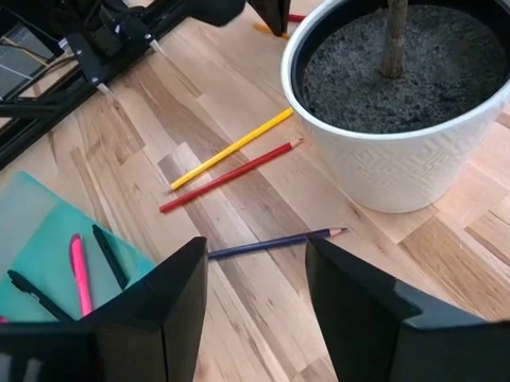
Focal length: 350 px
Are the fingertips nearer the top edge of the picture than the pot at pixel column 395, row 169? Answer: no
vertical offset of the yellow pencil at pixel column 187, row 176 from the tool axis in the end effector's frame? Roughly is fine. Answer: down: 67 millimeters
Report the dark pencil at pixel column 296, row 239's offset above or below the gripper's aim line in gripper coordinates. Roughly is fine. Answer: down: 94 millimeters
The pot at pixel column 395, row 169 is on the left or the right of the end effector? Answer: right
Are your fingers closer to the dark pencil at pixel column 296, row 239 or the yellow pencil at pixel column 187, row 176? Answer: the dark pencil
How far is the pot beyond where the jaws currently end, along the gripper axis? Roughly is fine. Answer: 98 millimeters
